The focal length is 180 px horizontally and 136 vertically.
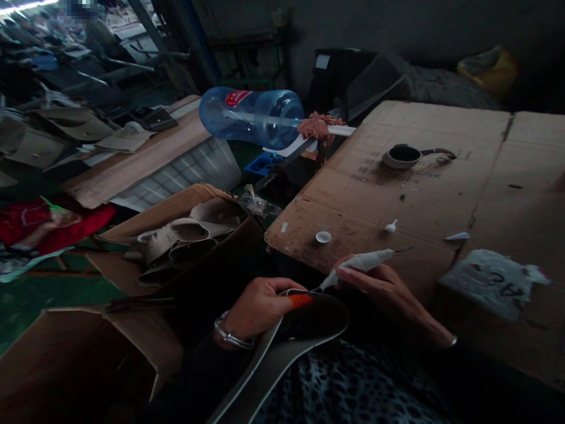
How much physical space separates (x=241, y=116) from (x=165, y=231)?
779 millimetres

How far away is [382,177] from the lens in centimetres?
45.1

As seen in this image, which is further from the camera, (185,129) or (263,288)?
(185,129)

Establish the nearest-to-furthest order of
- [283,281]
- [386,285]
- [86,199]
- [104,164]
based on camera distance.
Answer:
[386,285], [283,281], [86,199], [104,164]

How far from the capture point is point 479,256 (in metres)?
0.295

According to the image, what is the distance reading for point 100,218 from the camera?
0.794 meters

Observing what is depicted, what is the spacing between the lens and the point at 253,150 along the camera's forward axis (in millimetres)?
1631

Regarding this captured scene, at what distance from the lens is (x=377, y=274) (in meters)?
0.261

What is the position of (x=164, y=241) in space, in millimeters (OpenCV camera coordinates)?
(-577, 191, 879)

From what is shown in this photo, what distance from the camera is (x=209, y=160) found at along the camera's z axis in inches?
40.87

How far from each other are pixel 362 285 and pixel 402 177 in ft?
1.146

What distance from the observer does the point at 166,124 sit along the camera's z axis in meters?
0.979

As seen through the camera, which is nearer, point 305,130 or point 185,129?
point 305,130

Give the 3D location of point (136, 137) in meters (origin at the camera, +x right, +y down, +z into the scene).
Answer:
(-0.774, -0.521, 0.927)

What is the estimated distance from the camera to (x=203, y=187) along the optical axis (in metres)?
0.973

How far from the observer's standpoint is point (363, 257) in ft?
0.880

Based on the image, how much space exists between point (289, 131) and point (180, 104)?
2.948 ft

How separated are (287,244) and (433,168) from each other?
41.5cm

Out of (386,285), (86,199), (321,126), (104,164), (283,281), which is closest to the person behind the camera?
(386,285)

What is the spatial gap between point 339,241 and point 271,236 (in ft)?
0.483

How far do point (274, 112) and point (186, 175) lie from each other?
2.160 ft

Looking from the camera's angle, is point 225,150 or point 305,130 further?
point 225,150

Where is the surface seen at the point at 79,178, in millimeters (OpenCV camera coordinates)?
(-945, -205, 809)
